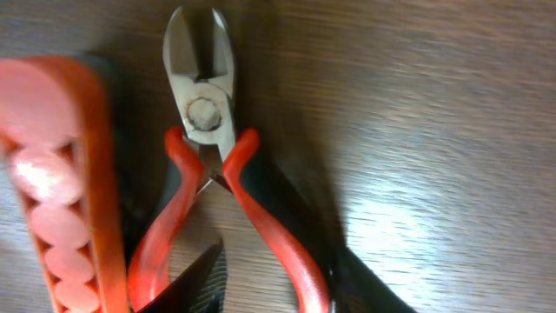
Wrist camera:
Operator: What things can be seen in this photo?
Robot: Cutting pliers, an orange-red strip with round pink parts, a brown surface, dark gripper tips
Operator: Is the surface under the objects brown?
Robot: Yes, the surface under the objects is brown.
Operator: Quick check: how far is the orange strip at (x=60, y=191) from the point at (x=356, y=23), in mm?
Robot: 78 millimetres
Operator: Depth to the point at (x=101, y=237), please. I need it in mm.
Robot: 71 millimetres
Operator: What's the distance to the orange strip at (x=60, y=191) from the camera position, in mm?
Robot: 63 millimetres
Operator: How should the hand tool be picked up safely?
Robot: Grip it by its handles and keep clear of the sharp cutting jaws.
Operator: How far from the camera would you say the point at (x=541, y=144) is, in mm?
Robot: 76 millimetres
